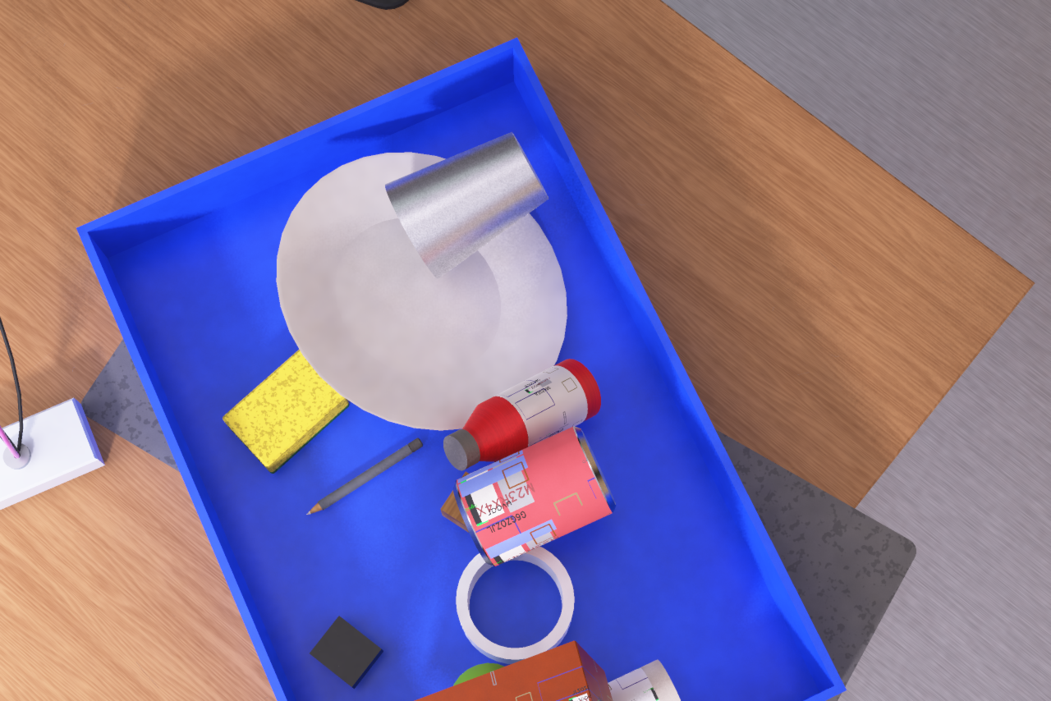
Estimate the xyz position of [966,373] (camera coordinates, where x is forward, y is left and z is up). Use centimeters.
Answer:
(221.9, -55.0, -2.8)

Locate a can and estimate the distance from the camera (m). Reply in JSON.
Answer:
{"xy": [533, 497], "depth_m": 1.354}

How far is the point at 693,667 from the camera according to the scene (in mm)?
1444

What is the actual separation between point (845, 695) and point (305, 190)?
979 mm

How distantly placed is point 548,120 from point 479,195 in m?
0.11

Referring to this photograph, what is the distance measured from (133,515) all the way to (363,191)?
331 millimetres

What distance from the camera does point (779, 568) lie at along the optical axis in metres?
1.39

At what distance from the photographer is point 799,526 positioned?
4.842 feet

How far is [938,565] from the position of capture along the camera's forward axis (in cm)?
215.9

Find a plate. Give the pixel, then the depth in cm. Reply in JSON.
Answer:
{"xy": [408, 313], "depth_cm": 148.0}

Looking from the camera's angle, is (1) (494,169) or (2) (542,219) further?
(2) (542,219)

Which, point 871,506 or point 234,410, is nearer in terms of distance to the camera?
point 234,410

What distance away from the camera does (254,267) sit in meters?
1.53

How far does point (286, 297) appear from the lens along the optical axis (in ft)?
4.69

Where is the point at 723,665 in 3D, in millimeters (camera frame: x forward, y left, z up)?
(1445, -161, -256)

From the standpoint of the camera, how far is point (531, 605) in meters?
1.46

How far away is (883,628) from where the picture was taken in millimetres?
2140

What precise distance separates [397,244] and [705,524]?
34.8 cm

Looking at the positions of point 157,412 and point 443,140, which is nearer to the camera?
point 157,412
